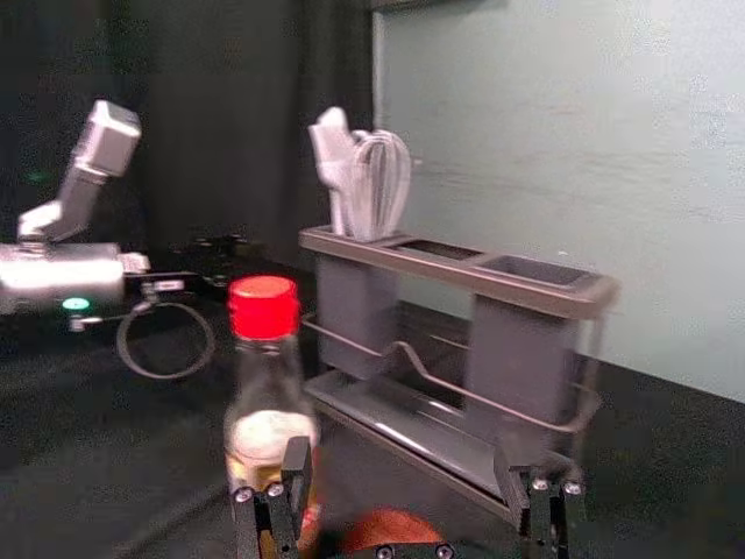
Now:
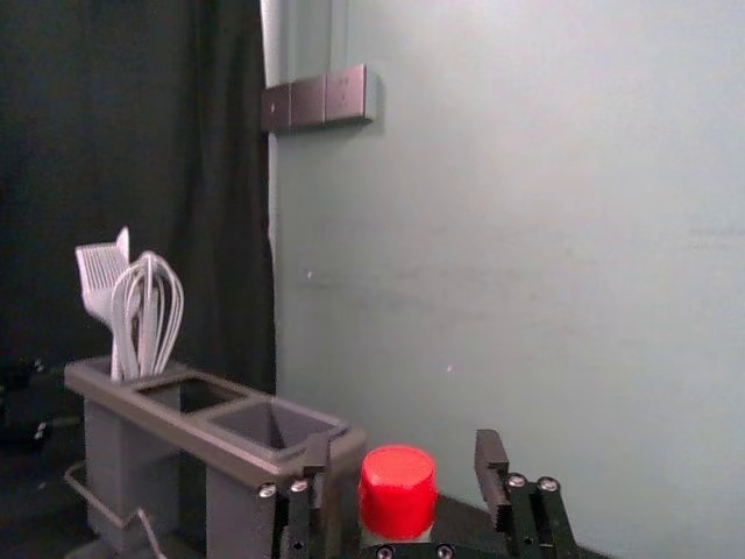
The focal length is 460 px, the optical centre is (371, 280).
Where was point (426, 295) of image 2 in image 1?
[543, 180]
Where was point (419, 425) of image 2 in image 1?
hidden
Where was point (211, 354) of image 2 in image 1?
hidden
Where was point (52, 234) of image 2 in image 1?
[186, 122]
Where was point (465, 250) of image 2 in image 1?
[591, 133]
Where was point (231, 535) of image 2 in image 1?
[498, 355]
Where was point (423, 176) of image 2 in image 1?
[550, 53]
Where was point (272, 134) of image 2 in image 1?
[378, 11]
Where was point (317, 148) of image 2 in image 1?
[429, 25]
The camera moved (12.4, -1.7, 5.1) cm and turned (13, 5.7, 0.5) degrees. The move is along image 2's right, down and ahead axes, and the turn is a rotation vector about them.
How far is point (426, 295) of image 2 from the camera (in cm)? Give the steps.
Same point in image 1: (543, 180)
Lens distortion: small
Corrected for the turn = (543, 180) rotated by (-13, -5.7, -0.5) degrees = (489, 286)
Shift in x = 489 - 426 = 63 px
Pixels from centre = 489 - 371 = 118 px
Depth = (focal length * move right - pixels from centre * move ahead) / shift = (460 * 12.4 - 118 * 5.1) / 63 = (5704 - 601.8) / 63 = 5102.2 / 63 = 81.0 cm
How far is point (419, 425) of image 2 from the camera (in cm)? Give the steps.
Same point in image 1: hidden, so can't triangulate
Estimated depth ~ 83.4 cm
